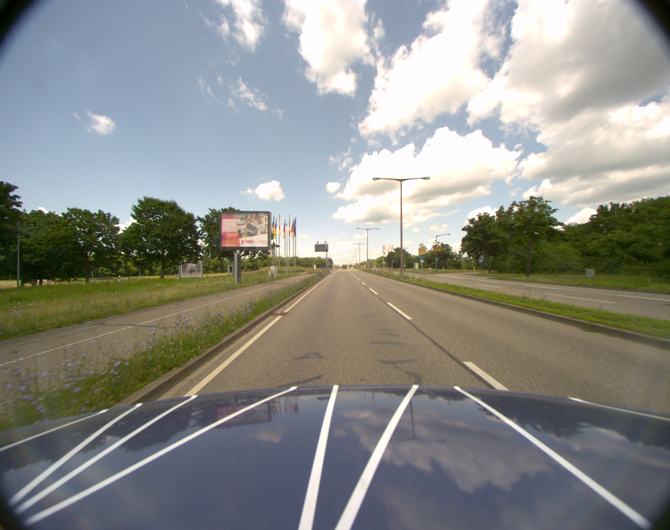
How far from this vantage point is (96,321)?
635 centimetres

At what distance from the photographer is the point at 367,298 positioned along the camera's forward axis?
11482 mm

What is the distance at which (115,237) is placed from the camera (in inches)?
1474

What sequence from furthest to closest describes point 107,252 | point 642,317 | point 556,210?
point 107,252
point 556,210
point 642,317

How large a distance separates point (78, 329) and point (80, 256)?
44.9 metres

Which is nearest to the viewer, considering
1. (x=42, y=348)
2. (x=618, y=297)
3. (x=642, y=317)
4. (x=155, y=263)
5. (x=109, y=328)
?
(x=42, y=348)

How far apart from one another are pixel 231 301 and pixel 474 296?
10.3 meters

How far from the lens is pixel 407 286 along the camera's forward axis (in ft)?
55.6

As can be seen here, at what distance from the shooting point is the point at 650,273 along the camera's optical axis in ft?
65.2

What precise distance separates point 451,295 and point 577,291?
997 centimetres

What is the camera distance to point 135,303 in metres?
9.10

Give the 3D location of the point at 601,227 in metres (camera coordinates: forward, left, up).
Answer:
(38.43, -43.24, 6.47)

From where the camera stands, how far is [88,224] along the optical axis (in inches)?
1374

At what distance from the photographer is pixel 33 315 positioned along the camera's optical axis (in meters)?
6.83

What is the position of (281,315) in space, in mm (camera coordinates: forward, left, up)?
(8128, 1905, -1650)

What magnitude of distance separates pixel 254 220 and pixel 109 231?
35514mm

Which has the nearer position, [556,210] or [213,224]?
[556,210]

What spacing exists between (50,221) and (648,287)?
7112 cm

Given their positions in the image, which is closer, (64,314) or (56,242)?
(64,314)

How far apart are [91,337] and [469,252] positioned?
249 ft

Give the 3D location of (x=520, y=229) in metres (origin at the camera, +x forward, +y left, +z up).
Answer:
(25.13, -19.73, 4.01)

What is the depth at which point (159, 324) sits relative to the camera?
637 cm

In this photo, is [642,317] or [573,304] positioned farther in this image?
[573,304]
